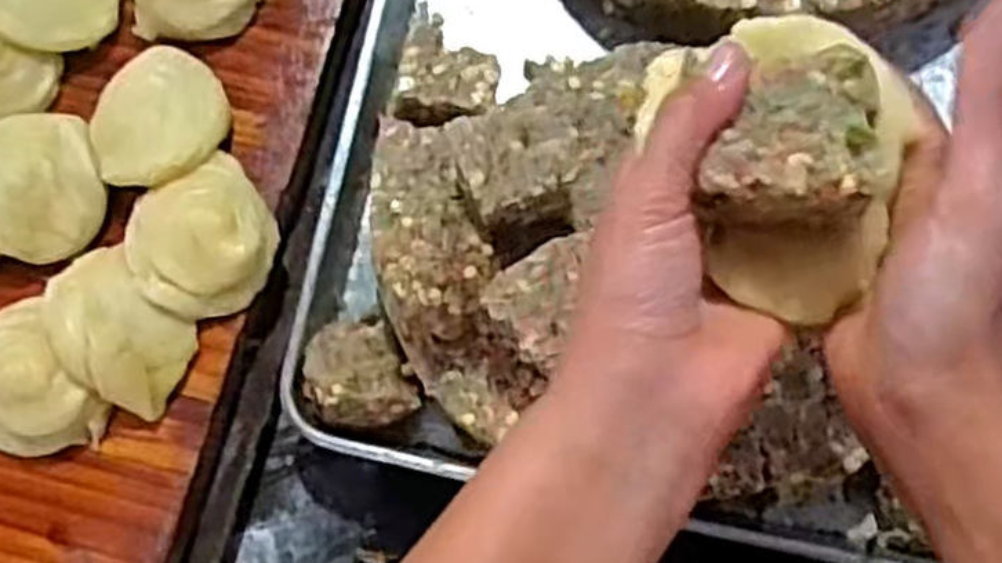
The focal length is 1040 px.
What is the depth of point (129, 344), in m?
0.556
